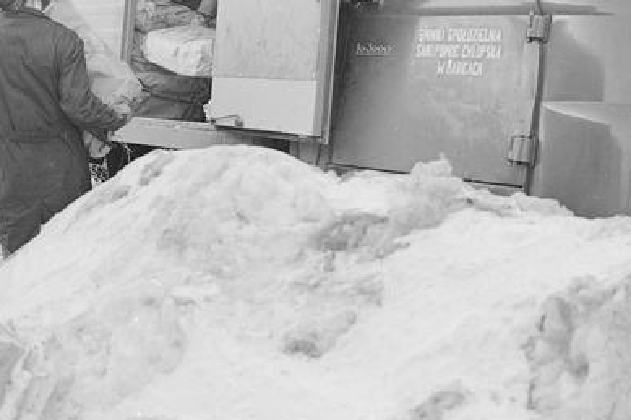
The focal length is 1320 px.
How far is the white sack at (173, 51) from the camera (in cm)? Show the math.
Edges: (142, 51), (214, 51)
Real size ≈ 39.0 cm
Size in the image = 214 - 142 = 72 px
Depth = focal length × real size / size in the image = 1320 × 39.0 / 72 = 715.0 cm
